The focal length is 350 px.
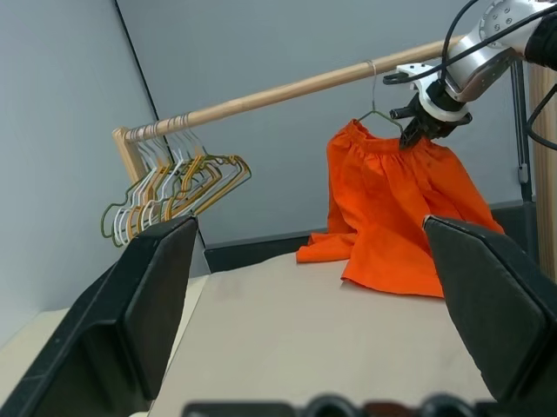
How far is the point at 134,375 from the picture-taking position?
0.069 m

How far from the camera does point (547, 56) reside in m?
0.336

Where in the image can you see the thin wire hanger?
(374,112)

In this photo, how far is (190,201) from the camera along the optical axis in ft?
2.121

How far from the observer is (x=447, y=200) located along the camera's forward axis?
575 mm

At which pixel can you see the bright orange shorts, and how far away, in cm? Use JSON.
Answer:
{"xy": [383, 209], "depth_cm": 64.5}

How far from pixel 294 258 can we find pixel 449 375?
374 mm

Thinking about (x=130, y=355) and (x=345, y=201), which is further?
(x=345, y=201)

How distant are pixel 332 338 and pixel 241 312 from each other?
6.66 inches

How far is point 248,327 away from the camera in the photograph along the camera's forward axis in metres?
0.496

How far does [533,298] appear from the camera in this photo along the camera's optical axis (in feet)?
0.203

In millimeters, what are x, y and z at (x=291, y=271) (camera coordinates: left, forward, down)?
(-25, 623, 107)

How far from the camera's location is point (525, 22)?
0.338m

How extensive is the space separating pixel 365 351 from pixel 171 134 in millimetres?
511

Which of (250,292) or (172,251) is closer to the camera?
(172,251)

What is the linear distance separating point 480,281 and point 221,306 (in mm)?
537

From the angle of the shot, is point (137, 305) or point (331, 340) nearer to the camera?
point (137, 305)

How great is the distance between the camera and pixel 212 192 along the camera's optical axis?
2.368 feet

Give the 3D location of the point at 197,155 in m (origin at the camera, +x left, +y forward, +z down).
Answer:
(0.155, 0.667, -0.111)
